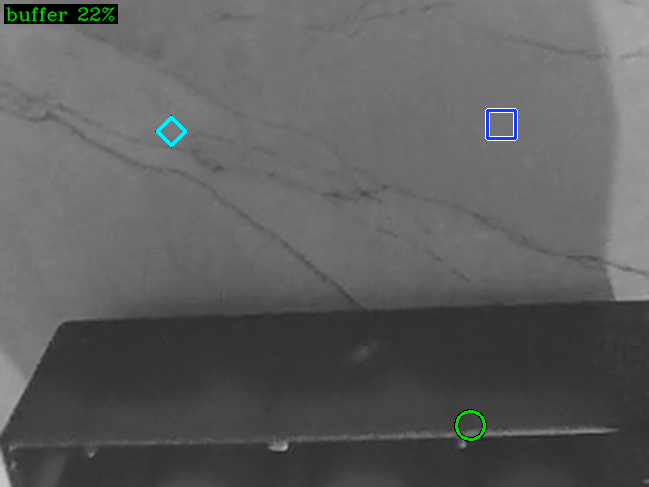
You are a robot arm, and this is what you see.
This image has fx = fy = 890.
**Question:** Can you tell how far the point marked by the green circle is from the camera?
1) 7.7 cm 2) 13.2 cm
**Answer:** 1

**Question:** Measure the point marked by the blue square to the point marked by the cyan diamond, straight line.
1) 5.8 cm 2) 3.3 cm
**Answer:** 2

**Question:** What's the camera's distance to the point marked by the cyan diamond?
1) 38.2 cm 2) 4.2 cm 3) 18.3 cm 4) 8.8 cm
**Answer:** 4

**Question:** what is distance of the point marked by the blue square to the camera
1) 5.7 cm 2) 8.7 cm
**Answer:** 2

